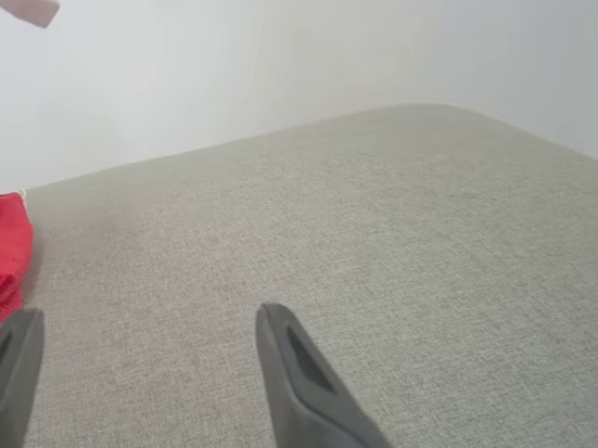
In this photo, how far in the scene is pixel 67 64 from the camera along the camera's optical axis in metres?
0.612

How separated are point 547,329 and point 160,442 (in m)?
0.175

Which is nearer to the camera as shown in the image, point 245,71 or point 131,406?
point 131,406

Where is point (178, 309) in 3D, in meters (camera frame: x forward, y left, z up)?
(0.266, 0.061, -0.043)

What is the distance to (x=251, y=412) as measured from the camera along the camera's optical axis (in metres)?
0.213

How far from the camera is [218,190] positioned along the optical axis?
0.392 metres

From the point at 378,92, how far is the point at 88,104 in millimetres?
367

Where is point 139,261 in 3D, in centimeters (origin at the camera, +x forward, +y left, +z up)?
(30.6, 9.3, -2.1)

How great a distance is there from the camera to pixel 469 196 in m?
0.369

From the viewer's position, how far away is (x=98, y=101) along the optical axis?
639 mm

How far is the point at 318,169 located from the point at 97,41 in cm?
35.7

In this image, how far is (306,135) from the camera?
0.501 metres

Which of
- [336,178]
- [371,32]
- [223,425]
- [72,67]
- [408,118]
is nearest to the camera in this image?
[223,425]

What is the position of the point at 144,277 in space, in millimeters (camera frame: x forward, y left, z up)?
(292, 86, -29)

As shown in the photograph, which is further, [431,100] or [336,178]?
[431,100]

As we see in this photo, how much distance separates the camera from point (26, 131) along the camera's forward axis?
62.3cm

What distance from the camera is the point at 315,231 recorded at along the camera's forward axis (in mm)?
330

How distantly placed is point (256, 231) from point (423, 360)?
5.27 inches

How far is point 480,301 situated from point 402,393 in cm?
7.2

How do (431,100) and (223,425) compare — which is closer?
(223,425)

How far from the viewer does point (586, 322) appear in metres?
0.259

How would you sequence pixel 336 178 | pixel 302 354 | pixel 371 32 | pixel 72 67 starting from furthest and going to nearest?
pixel 371 32 → pixel 72 67 → pixel 336 178 → pixel 302 354

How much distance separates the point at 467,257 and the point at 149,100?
0.476 meters
